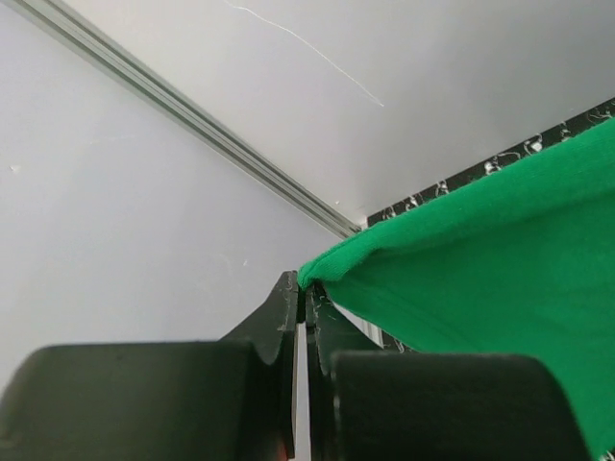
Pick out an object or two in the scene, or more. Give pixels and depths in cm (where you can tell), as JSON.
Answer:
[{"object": "cloth", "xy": [480, 259]}, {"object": "metal frame bar", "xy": [192, 121], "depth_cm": 57.8}]

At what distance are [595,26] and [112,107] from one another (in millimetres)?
657

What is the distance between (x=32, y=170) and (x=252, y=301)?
0.314 metres

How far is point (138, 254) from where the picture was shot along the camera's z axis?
44.7 cm

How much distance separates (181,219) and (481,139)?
523 mm

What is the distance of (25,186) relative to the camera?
377 millimetres

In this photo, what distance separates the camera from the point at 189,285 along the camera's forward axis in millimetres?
485

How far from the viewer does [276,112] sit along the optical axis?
60.3cm

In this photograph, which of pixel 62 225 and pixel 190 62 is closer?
pixel 62 225

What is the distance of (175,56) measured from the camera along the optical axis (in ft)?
1.709

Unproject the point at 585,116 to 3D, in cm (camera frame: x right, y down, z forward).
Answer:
(45.2, -19.2, 60.5)

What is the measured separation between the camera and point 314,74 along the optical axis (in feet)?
1.799

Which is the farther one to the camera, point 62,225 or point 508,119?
point 508,119

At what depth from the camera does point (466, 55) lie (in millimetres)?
528

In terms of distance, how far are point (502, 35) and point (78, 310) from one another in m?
0.621

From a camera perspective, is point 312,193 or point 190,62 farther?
point 312,193

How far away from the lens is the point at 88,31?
481 mm

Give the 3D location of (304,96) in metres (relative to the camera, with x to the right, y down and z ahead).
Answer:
(-0.007, -0.213, 0.578)
